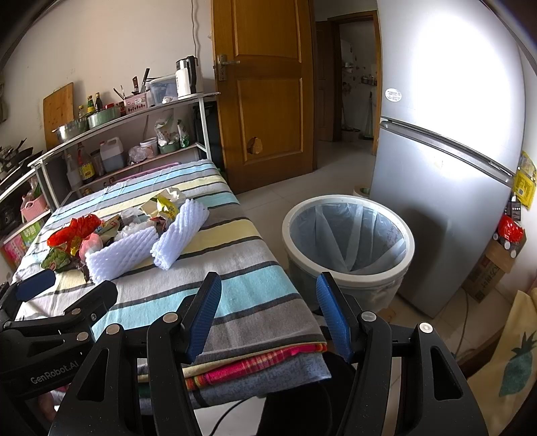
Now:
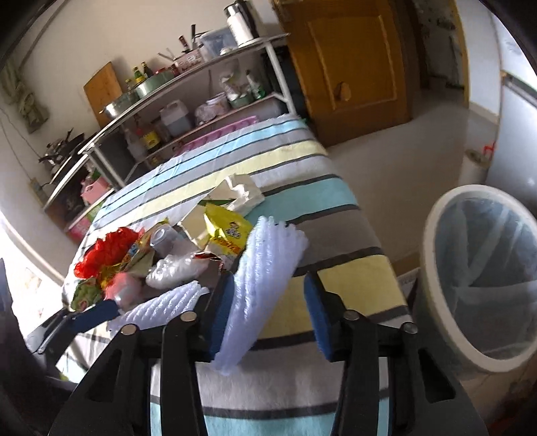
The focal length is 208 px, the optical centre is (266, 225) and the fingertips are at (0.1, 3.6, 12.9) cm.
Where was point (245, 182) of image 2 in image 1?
[177, 190]
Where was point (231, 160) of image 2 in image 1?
[165, 185]
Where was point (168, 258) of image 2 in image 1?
[131, 224]
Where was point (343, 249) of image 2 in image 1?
[227, 218]
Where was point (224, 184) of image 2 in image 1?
[165, 191]
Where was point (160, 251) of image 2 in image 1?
[125, 222]
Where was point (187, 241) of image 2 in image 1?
[143, 217]
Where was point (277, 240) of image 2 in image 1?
[194, 208]
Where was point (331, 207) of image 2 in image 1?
[223, 203]
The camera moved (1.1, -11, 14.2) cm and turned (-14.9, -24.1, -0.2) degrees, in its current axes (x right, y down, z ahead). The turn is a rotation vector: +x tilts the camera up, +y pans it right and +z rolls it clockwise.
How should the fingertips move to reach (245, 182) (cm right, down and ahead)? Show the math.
Match in image 1: (177, 190)
Lens distortion: small
With the camera's turn undone = (177, 190) rotated by (14.9, 24.1, 0.2) degrees = (267, 135)
Disparity in y = 135 - 182 = -47 px
Pixels from centre = 135 - 225 = -90 px
Depth = (focal length × move down - pixels from centre × move ahead) / disparity = (208 × (-11) - (-90) × 14.2) / (-47) = (-2288 - (-1278)) / (-47) = -1010 / (-47) = 21.5 cm
Right of the camera ≈ -2.2 cm
Down from the camera ≈ -4.6 cm
Offset = (right, down, depth) - fingertips = (-2.2, -4.6, 21.5) - (0.1, 3.6, 12.9) = (-2.3, -8.2, 8.6) cm
Between the fingers? no
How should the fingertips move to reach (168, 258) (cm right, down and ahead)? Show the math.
Match in image 1: (131, 224)
Lens distortion: large, but it mostly cancels out here
With the camera's turn undone = (131, 224) rotated by (14.9, 24.1, 0.2) degrees = (232, 172)
Disparity in y = 172 - 258 = -86 px
Pixels from centre = 172 - 225 = -53 px
Depth = (focal length × move down - pixels from centre × move ahead) / disparity = (208 × (-11) - (-53) × 14.2) / (-86) = (-2288 - (-752.6)) / (-86) = -1535.4 / (-86) = 17.9 cm
Right of the camera ≈ -9.3 cm
Down from the camera ≈ 3.1 cm
Offset = (right, down, depth) - fingertips = (-9.3, 3.1, 17.9) - (0.1, 3.6, 12.9) = (-9.4, -0.5, 5.0) cm
Between the fingers? no
